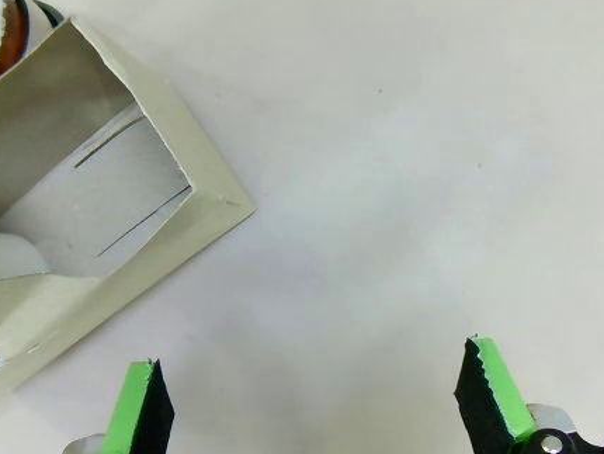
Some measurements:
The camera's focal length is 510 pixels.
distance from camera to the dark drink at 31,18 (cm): 19.7
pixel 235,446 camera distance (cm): 23.4
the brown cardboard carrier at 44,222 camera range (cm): 25.2
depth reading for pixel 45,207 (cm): 25.3
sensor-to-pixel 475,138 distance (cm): 23.3
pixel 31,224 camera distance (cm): 25.3
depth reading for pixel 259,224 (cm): 24.1
